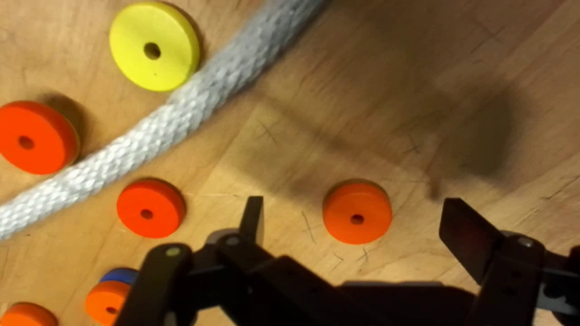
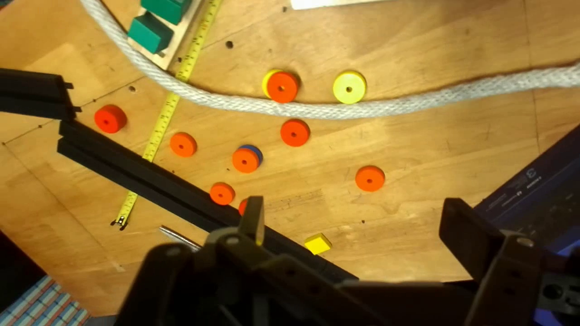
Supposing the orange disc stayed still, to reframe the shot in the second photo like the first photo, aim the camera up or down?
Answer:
Up.
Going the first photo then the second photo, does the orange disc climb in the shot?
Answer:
Yes.
